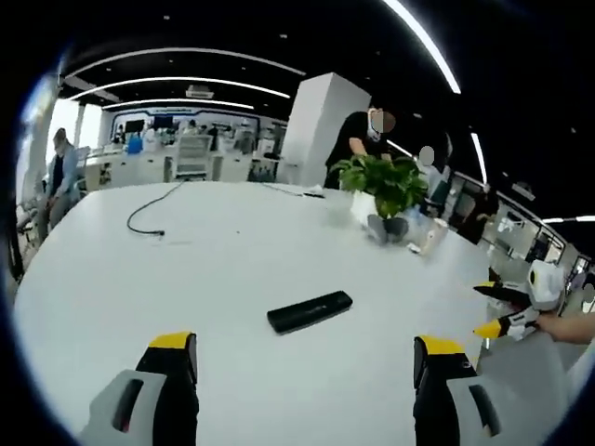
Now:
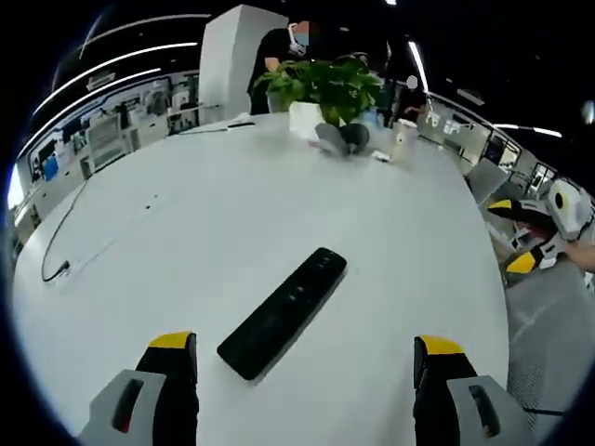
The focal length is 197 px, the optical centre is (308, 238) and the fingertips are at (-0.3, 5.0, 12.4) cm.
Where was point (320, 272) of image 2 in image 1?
[335, 302]
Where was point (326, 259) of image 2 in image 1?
[341, 297]
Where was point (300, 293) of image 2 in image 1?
[322, 308]
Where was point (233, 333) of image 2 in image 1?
[280, 309]
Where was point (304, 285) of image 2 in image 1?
[326, 305]
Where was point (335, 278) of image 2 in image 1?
[342, 307]
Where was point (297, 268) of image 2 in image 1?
[324, 295]
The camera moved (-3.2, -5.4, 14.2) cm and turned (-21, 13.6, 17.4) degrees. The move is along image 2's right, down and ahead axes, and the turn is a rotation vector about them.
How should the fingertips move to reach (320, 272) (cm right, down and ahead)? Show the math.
In image 1: (335, 302)
Lens distortion: small
With the camera's turn undone = (335, 302) rotated by (21, -13.6, -17.4) degrees = (294, 225)
Shift in y = 225 − 272 = -47 px
Pixels from centre = 225 − 238 = -13 px
Depth = (focal length × move down − pixels from centre × move ahead) ÷ shift = (197 × (-5.4) − (-13) × 14.2) ÷ (-47) = (-1063.8 − (-184.6)) ÷ (-47) = -879.2 ÷ (-47) = 18.7 cm
Right of the camera = (x − centre x) × depth ÷ focal length = (320 − 308) × 18.7 ÷ 197 = 1.1 cm
Down from the camera = (y − centre y) × depth ÷ focal length = (272 − 238) × 18.7 ÷ 197 = 3.2 cm
From the fingertips = (right, down, depth) − fingertips = (1.1, 3.2, 18.7) − (-0.3, 5.0, 12.4) = (1.4, -1.8, 6.3) cm
Between the fingers? no
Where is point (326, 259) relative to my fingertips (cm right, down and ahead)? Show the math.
In image 1: (341, 297)
Lens distortion: small
With the camera's turn undone = (341, 297) rotated by (21, -13.6, -17.4) degrees = (298, 219)
Shift in y = 219 − 259 = -40 px
Pixels from centre = 219 − 238 = -19 px
Depth = (focal length × move down − pixels from centre × move ahead) ÷ shift = (197 × (-5.4) − (-19) × 14.2) ÷ (-40) = (-1063.8 − (-269.8)) ÷ (-40) = -794 ÷ (-40) = 19.9 cm
Right of the camera = (x − centre x) × depth ÷ focal length = (326 − 308) × 19.9 ÷ 197 = 1.8 cm
Down from the camera = (y − centre y) × depth ÷ focal length = (259 − 238) × 19.9 ÷ 197 = 2.1 cm
From the fingertips = (right, down, depth) − fingertips = (1.8, 2.1, 19.9) − (-0.3, 5.0, 12.4) = (2.1, -2.9, 7.5) cm
Between the fingers? no
